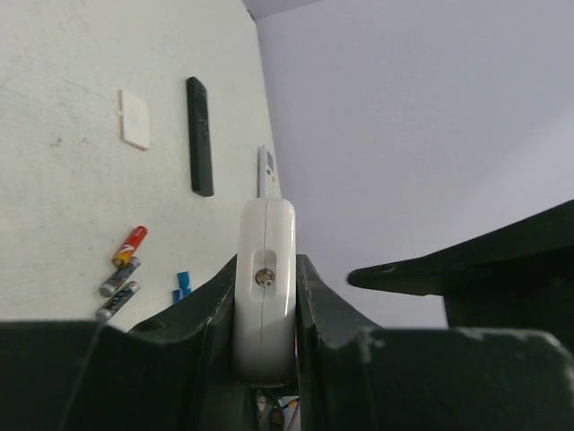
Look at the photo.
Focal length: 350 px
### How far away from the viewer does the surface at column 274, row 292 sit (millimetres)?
96 millimetres.

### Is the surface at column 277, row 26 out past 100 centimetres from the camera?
No.

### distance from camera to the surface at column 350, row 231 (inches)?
32.4 inches.

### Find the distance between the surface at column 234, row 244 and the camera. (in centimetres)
51.8 centimetres.

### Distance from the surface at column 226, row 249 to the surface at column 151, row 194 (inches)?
6.7 inches.

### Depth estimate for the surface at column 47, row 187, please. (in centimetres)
22.5 centimetres.

